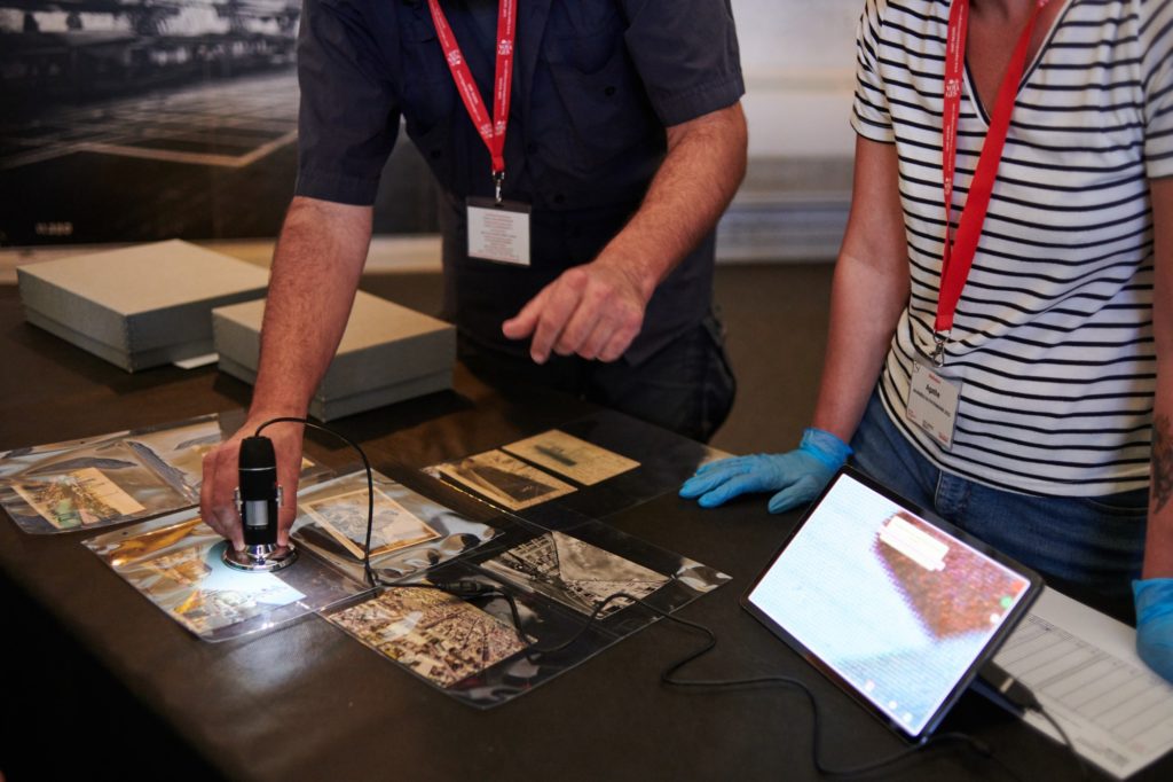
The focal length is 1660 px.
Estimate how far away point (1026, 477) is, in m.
1.775
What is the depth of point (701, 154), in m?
2.031
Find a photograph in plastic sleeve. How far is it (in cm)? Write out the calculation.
Pixel: (521, 616)
Edge pixels: (367, 643), (722, 573)
Size in pixels = sqrt((722 - 367)**2 + (643 - 573)**2) = 362 px
Physical size ~ 34.7 cm
Distance = focal length * physical size / size in pixels = 1660 * 34.7 / 362 = 159.1 cm
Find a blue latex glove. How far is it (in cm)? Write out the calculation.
Pixel: (772, 474)
Edge pixels: (681, 494), (850, 453)
Size in pixels = sqrt((850 - 681)**2 + (494 - 453)**2) = 174 px
Physical size ~ 19.8 cm
Distance = focal length * physical size / size in pixels = 1660 * 19.8 / 174 = 188.9 cm
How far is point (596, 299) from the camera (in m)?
1.651
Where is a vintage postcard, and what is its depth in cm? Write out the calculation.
Pixel: (431, 632)
Edge pixels: (330, 616), (525, 648)
Size in pixels = sqrt((525 - 330)**2 + (648 - 616)**2) = 198 px
Physical size ~ 18.8 cm
Distance = focal length * physical size / size in pixels = 1660 * 18.8 / 198 = 157.6 cm
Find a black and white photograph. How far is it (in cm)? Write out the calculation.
Pixel: (576, 572)
Edge pixels: (482, 563), (668, 581)
Size in pixels = sqrt((668 - 482)**2 + (581 - 563)**2) = 187 px
Physical size ~ 19.0 cm
Distance = focal length * physical size / size in pixels = 1660 * 19.0 / 187 = 168.7 cm
